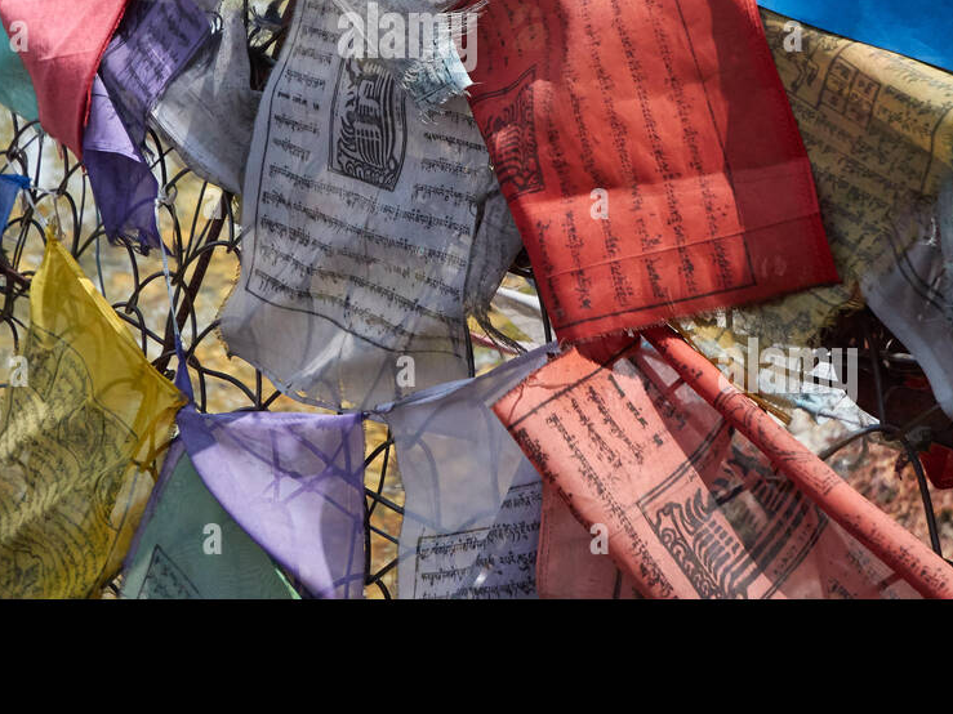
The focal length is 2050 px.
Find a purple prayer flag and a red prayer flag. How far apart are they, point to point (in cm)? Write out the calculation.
Purple prayer flag: at (290, 489), depth ≈ 134.5 cm
Red prayer flag: at (642, 116), depth ≈ 114.1 cm
Offset across the image ≈ 32.2 cm
Depth offset = 134.5 − 114.1 = 20.4 cm
Distance = √(offset across the image² + depth offset²) = √(32.2² + 20.4²) = 38.1 cm
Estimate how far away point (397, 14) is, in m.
1.214
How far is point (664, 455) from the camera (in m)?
1.137
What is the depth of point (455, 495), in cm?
126.7
